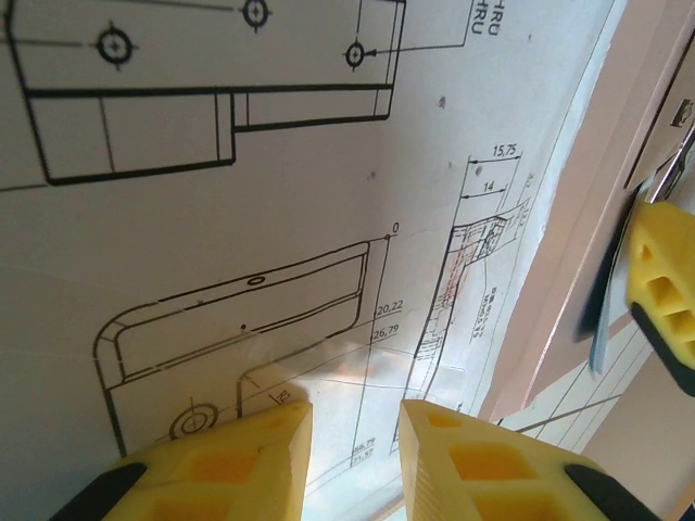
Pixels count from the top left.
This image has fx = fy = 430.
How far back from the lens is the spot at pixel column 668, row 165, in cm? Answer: 16.3
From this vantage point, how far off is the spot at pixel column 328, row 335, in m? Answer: 0.083
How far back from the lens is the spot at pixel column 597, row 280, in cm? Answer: 17.3
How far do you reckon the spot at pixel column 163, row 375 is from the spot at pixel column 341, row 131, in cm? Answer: 4.5
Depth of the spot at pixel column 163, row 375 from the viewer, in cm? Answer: 6.3
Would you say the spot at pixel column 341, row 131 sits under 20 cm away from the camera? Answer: yes
